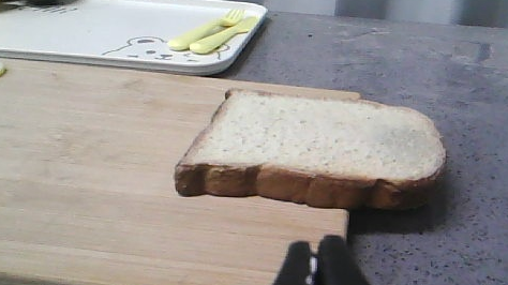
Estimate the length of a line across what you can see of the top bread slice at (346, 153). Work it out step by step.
True size ≈ 13.5 cm
Edges: (194, 141), (444, 162)
Apparent size = √((444 − 194)² + (162 − 141)²) = 251 px
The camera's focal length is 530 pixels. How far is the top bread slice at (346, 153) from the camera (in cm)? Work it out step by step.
Depth = focal length × true size ÷ apparent size = 530 × 13.5 ÷ 251 = 28.5 cm
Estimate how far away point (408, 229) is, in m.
0.281
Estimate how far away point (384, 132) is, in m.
0.311
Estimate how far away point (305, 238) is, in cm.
24.2
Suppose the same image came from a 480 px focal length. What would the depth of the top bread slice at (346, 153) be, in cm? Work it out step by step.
Depth = focal length × true size ÷ apparent size = 480 × 13.5 ÷ 251 = 25.8 cm
